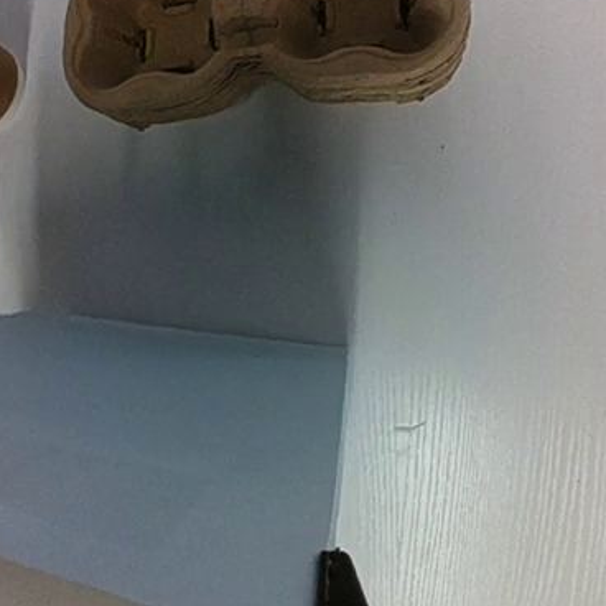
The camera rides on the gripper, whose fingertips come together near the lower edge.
How far forward is the brown cup carrier at (341, 4), measured from the fingertips along where the gripper points?
Answer: ~26.1 cm
Looking at the image, how far left or right of the fingertips is the brown cup carrier at (341, 4)?
Answer: right by 1.7 cm
